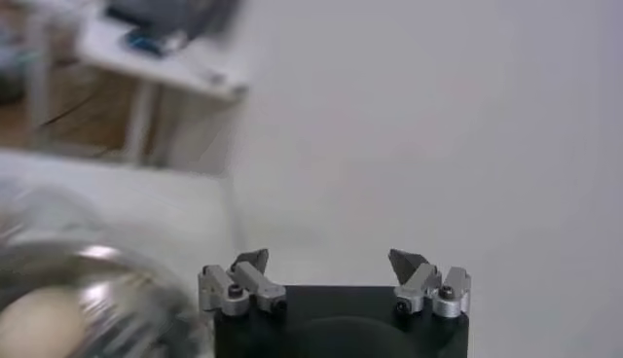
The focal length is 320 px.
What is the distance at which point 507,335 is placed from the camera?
25.3 centimetres

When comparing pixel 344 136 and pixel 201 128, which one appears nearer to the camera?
pixel 344 136

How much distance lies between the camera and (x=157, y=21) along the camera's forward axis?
798mm

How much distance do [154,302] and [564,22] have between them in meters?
0.492

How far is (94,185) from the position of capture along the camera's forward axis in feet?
2.174

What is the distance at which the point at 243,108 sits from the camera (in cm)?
81.7

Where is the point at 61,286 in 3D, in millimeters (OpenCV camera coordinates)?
(-289, 121, 360)

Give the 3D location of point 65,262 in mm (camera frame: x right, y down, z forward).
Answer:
(-276, 90, 349)

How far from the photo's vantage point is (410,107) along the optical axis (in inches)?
14.65

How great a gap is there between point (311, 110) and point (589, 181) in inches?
16.21

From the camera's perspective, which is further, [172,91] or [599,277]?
[172,91]

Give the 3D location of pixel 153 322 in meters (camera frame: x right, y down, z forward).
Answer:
(-0.193, 0.169, 0.377)

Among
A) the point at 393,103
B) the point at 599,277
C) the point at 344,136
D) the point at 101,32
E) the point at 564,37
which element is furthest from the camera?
the point at 101,32

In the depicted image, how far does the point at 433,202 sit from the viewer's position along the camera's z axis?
0.328m

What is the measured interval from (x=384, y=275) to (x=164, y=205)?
536mm

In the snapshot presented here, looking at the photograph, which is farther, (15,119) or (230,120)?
(15,119)

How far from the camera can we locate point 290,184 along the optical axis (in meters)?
0.590

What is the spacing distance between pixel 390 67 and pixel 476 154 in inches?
6.87

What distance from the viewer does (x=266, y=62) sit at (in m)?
0.753

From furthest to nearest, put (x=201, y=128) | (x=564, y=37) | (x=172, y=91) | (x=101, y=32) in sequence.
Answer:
(x=172, y=91)
(x=201, y=128)
(x=101, y=32)
(x=564, y=37)

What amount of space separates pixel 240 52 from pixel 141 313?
731 mm

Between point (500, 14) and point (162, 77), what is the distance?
68.1 cm

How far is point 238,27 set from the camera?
0.930m
